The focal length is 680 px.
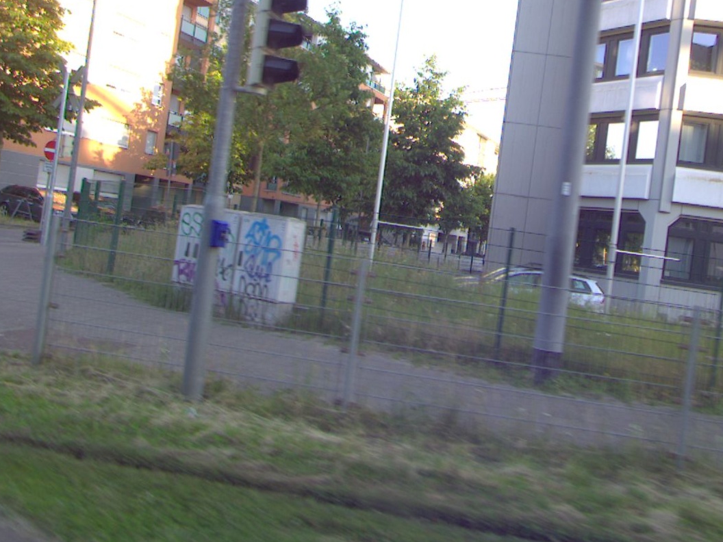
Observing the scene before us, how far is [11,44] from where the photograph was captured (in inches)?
1073

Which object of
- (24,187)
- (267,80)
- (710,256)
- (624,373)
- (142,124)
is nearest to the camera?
(267,80)

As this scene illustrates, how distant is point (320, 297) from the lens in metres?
11.1

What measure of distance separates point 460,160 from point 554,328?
18.4 m

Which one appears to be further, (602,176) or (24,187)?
(24,187)

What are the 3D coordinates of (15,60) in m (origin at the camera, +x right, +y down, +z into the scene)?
(-12.40, -7.39, 26.11)

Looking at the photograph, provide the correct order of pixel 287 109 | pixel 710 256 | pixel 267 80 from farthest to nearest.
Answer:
pixel 710 256, pixel 287 109, pixel 267 80

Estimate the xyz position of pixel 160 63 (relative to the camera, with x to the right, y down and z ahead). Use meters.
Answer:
(-11.77, -11.90, 41.59)

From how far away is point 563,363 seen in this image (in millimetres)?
7849

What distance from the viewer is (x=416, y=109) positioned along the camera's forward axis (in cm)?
2696

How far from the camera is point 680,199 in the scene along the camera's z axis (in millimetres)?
22341

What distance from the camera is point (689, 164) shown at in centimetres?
2266

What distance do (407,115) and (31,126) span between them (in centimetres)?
1496

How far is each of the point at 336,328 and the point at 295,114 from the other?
487cm

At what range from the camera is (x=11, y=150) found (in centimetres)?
3461

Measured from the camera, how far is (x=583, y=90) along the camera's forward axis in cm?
727

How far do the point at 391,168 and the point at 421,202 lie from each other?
85.6 inches

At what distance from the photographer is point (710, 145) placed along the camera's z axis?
73.7 feet

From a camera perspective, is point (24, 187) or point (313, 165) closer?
point (313, 165)

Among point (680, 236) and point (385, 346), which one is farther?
point (680, 236)

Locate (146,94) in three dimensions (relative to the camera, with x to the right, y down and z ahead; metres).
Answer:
(-12.35, -9.96, 41.09)

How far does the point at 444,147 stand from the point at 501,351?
1729 centimetres

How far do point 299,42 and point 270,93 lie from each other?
43 cm
